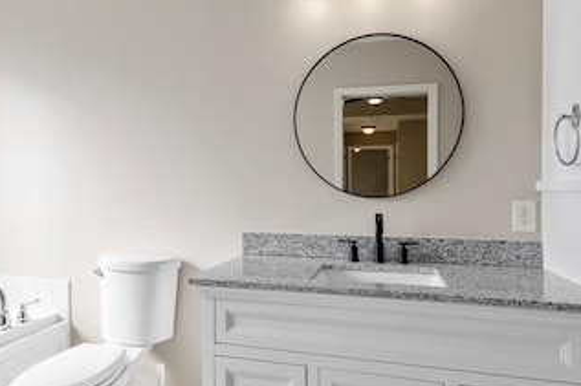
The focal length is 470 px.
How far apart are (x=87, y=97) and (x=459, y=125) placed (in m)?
1.78

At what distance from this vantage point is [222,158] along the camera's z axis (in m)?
2.19

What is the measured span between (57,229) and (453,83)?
2.06 m

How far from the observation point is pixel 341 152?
6.72 ft

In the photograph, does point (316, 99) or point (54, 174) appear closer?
point (316, 99)

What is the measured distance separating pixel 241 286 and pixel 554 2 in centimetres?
151

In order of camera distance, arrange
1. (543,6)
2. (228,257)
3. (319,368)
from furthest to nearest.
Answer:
1. (228,257)
2. (543,6)
3. (319,368)

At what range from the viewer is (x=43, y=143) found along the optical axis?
8.01 feet

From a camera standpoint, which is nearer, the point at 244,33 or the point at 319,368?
the point at 319,368

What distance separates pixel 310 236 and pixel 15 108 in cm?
174

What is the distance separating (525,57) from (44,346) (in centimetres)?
253

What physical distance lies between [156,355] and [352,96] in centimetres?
156

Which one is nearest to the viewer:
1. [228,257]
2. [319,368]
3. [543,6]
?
[319,368]

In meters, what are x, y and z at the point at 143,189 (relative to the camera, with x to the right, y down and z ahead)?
(-0.73, -0.02, 2.30)

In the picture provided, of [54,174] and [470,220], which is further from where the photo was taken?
[54,174]

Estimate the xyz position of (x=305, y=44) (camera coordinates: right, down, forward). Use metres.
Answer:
(0.06, -0.66, 2.08)

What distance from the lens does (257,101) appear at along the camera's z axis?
84.1 inches

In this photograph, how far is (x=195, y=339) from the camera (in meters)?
2.28

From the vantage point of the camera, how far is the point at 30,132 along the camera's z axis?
2.46 meters

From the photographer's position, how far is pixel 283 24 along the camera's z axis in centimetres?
209

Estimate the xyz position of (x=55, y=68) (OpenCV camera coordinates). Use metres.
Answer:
(-1.23, -0.65, 2.40)

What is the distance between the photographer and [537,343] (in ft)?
4.39

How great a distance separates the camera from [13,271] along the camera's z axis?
8.29 ft
